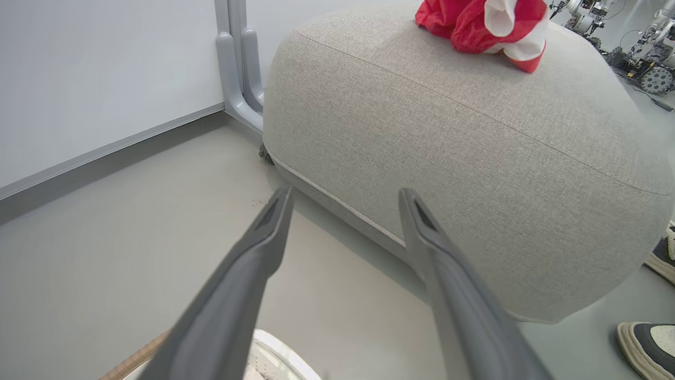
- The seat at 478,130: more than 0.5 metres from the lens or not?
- no
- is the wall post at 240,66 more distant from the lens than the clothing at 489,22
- yes
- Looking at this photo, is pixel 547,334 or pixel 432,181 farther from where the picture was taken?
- pixel 547,334
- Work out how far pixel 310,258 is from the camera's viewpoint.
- approximately 0.486 metres
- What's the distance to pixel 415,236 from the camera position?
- approximately 0.087 metres
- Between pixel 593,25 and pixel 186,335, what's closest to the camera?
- pixel 186,335
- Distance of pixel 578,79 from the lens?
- approximately 0.335 metres
